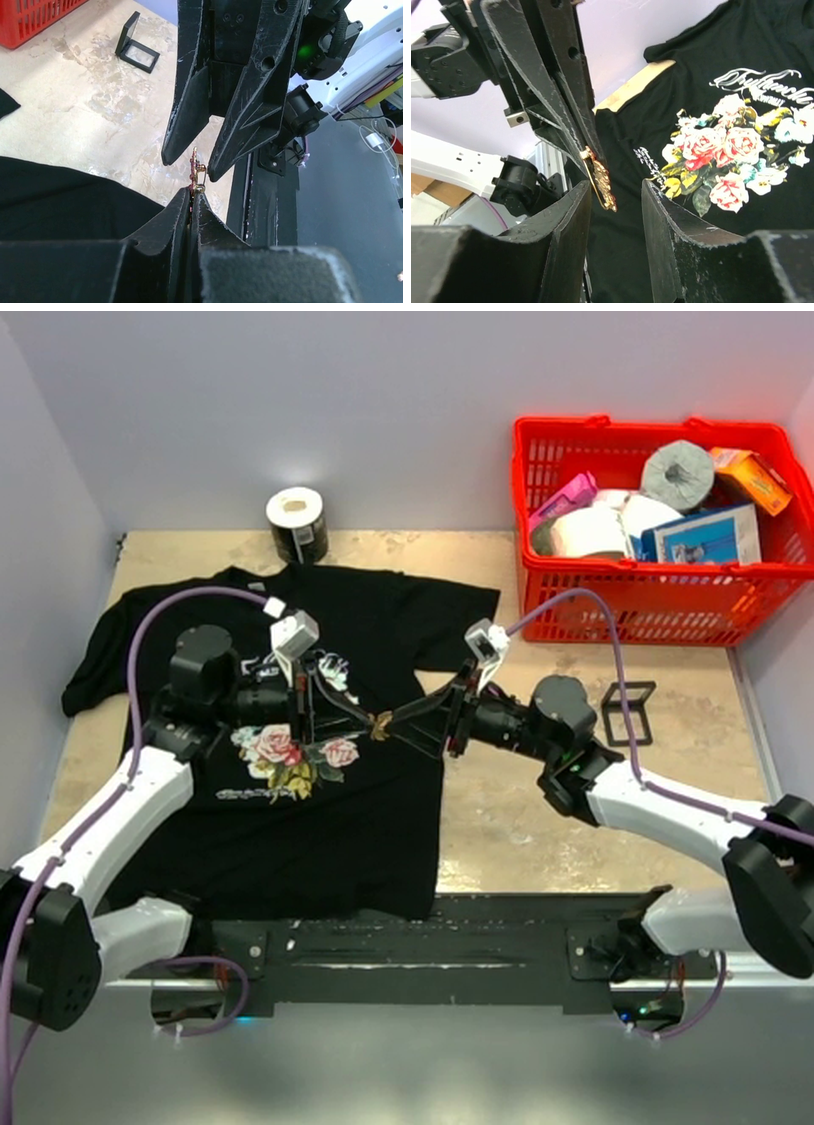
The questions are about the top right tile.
What's the depth to the brooch @ (600, 179)?
A: 6.1 inches
B: 2.9 inches

A

How far sideways must you move the gripper to be aligned with the brooch @ (600, 179) (inches)?

0.4 inches to the left

